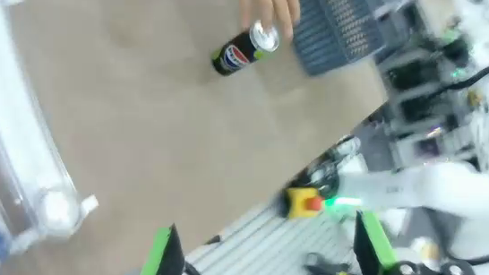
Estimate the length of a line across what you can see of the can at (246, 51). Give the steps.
True span ≈ 5.5 cm
Edges: (236, 35), (254, 62)
Span in pixels = √((254 - 236)² + (62 - 35)²) = 32 px
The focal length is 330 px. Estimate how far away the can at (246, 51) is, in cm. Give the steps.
Depth = focal length × true span / span in pixels = 330 × 5.5 / 32 = 56.7 cm
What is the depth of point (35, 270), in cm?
36.2
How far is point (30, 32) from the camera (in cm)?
41.7
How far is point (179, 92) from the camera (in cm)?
56.6
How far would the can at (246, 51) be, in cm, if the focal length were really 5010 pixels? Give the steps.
Depth = focal length × true span / span in pixels = 5010 × 5.5 / 32 = 861.1 cm
